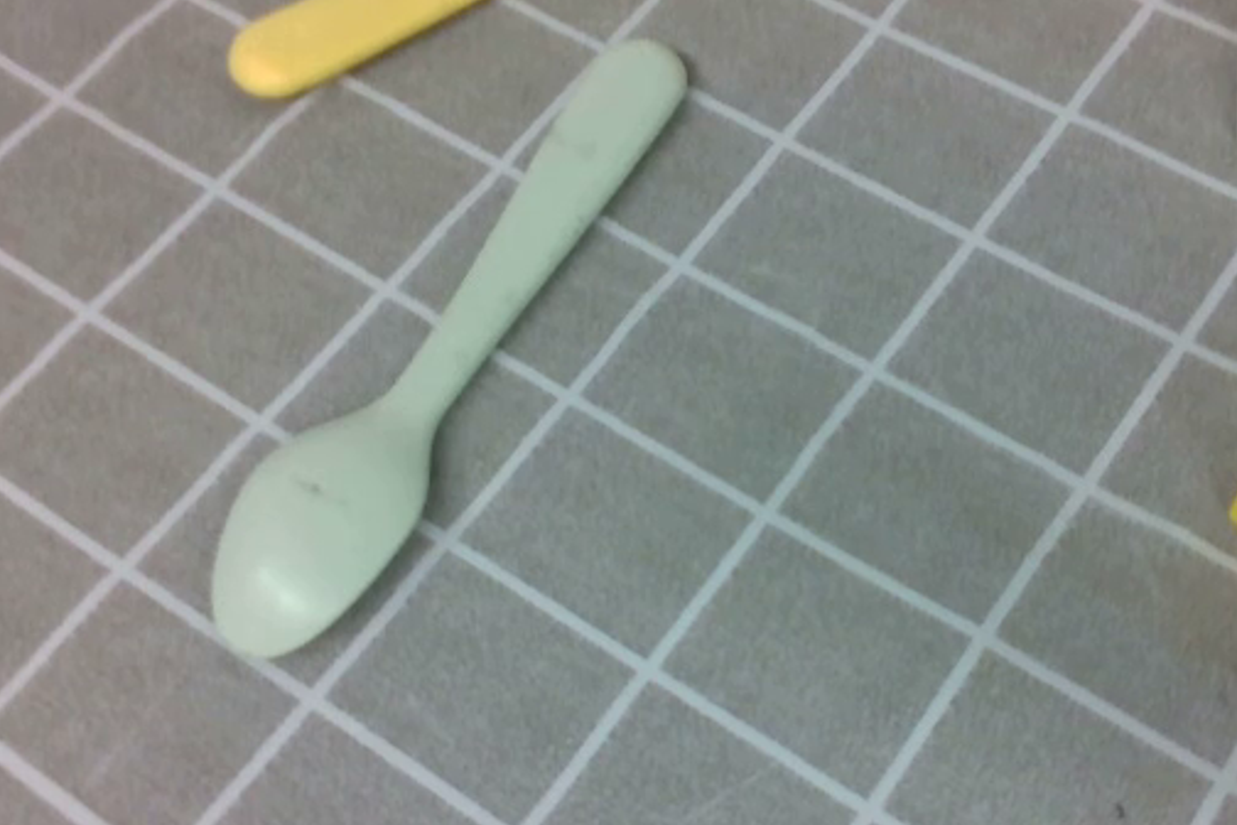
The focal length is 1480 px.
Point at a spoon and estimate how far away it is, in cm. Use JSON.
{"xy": [445, 354], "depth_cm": 30.2}
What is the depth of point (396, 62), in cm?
34.2
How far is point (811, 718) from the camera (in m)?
0.271
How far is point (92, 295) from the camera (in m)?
0.318
